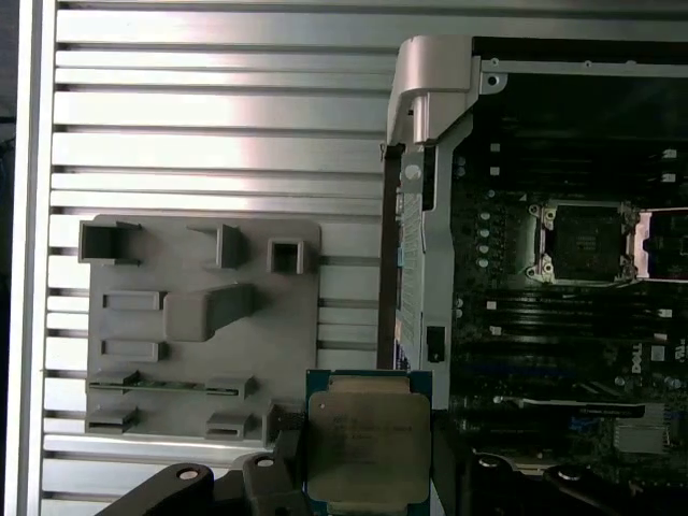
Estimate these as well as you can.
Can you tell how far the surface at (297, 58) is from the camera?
40.5 centimetres.
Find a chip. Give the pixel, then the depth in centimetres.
(367, 441), 14.7 centimetres
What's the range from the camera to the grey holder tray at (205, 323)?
26.2 centimetres.
